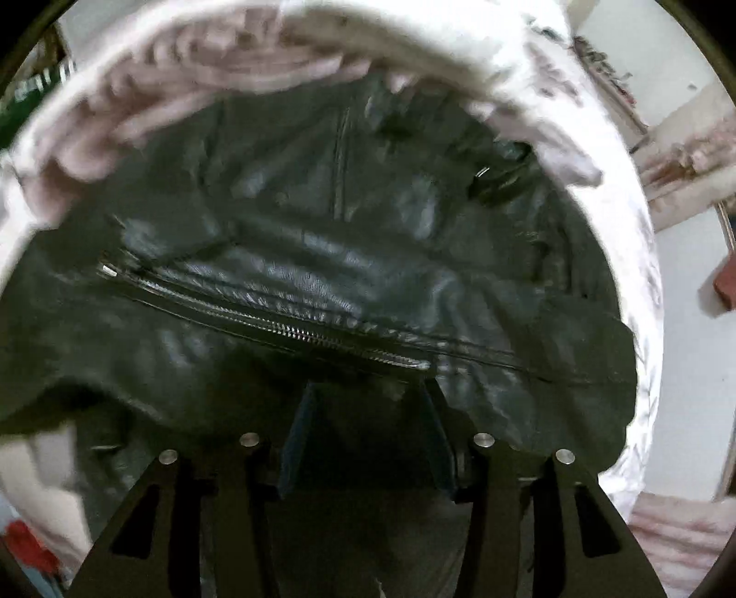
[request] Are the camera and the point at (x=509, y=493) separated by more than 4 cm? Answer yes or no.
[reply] yes
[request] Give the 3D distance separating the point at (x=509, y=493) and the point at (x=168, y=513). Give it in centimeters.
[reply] ~8.3 cm
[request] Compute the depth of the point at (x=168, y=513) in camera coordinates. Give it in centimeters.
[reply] ~4.1 cm
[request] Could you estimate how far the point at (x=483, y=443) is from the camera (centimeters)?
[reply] ~7.2 cm
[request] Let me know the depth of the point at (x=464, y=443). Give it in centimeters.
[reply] ~7.4 cm
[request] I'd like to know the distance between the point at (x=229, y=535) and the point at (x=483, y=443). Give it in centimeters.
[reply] ~7.1 cm
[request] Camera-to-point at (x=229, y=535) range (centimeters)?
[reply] ~4.0 cm
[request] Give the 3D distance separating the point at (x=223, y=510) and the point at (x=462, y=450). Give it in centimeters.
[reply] ~6.6 cm
